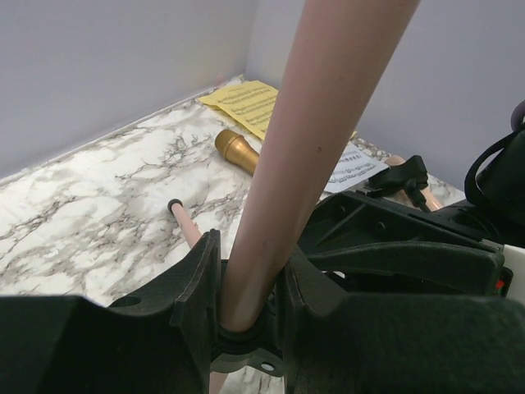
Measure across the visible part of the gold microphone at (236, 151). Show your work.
Real span ≈ 4.5 cm
Edges: (230, 162), (244, 139)
Apparent span = √((244 - 230)² + (162 - 139)²) = 27 px
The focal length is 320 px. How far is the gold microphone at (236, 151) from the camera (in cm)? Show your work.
Depth = focal length · real span / apparent span = 320 · 4.5 / 27 = 53.3 cm
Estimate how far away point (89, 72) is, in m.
0.46
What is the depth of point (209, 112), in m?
0.66
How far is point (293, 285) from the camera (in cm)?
8.7
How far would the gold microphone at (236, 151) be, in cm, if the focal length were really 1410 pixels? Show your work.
Depth = focal length · real span / apparent span = 1410 · 4.5 / 27 = 235.0 cm
